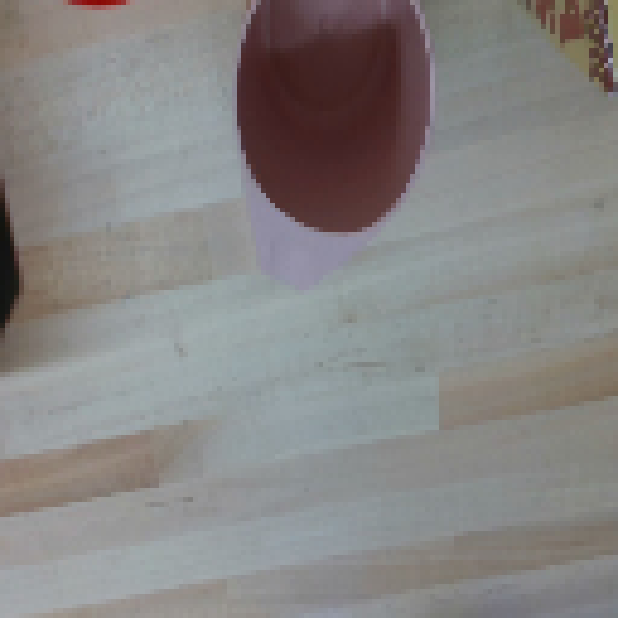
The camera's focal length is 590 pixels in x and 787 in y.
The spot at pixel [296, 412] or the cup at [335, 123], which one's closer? the cup at [335, 123]
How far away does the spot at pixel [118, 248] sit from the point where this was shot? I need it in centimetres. ~36.3 cm
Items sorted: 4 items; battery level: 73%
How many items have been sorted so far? 4 items
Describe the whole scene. A pink cup-like container sits near the top of a pale wooden surface made of joined strips. Parts of a red object, a black object and a yellowish patterned item show at the edges. Most of the lower part of the view is bare wood.
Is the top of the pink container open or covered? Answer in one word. Open
